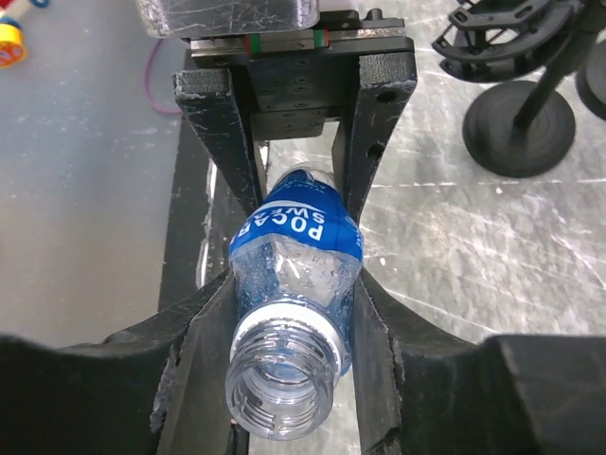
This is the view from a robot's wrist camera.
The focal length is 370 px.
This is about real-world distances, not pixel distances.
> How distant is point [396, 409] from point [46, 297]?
20.5 inches
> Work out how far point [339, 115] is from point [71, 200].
17.4 inches
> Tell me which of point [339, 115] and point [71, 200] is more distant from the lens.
point [71, 200]
